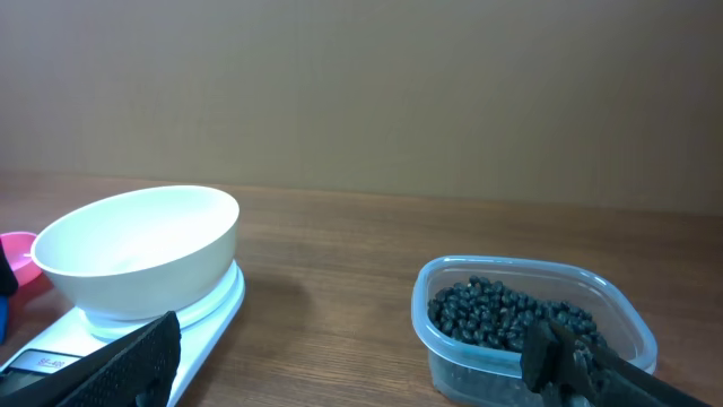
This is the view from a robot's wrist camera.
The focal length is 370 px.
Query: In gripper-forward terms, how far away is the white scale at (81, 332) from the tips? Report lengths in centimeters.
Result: 16.7 centimeters.
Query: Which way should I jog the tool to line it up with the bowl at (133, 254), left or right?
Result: Left.
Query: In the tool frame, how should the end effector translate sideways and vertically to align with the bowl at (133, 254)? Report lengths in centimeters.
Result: Left by 24.0 centimeters, then down by 14.0 centimeters.
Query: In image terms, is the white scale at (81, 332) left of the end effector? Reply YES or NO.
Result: YES.
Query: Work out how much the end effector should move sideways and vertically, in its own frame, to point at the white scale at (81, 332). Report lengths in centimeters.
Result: Left by 24.2 centimeters, then down by 16.4 centimeters.
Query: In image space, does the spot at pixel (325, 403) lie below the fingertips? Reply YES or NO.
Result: YES.
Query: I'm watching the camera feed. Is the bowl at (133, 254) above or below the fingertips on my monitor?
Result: Above.
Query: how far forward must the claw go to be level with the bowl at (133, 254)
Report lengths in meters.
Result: 0.256 meters.
